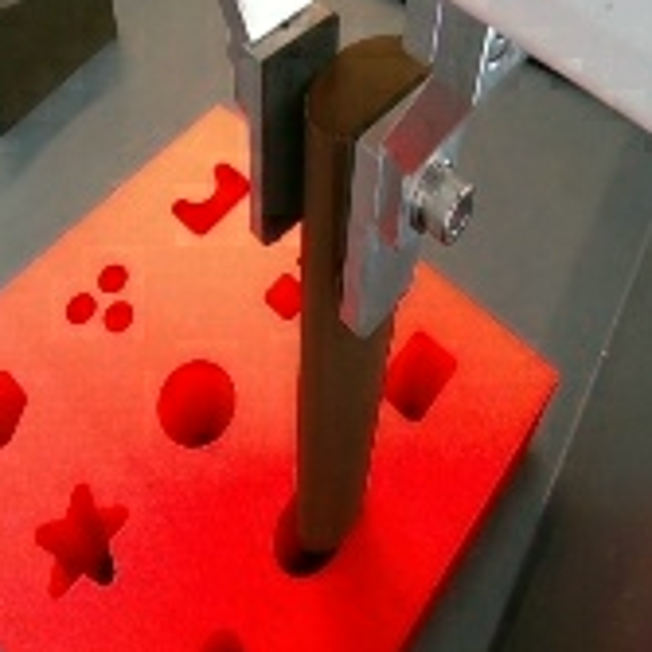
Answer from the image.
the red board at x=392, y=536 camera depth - 0.247 m
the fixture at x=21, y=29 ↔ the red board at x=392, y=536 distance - 0.369 m
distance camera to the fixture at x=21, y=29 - 0.422 m
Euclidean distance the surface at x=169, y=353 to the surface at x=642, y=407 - 0.216 m
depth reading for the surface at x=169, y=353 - 0.285 m
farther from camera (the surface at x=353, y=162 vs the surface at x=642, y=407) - the surface at x=642, y=407
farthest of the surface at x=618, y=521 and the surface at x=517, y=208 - the surface at x=517, y=208
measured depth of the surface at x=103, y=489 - 0.250 m
